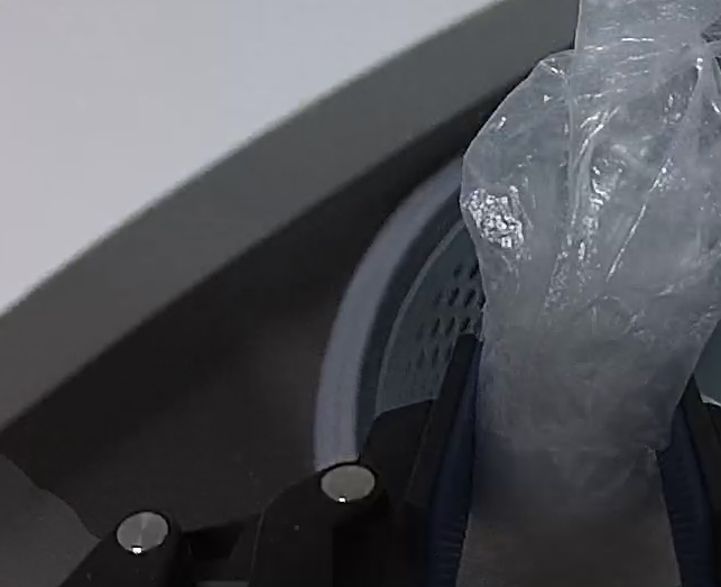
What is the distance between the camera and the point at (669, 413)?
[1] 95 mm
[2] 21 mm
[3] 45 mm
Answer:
[1] 95 mm
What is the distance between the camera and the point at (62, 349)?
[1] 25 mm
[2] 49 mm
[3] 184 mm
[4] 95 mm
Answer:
[3] 184 mm
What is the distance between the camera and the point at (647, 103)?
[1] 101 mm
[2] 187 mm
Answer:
[1] 101 mm
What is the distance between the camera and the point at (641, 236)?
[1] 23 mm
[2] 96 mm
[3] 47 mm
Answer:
[2] 96 mm
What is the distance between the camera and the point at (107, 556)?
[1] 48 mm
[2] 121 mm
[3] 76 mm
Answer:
[3] 76 mm
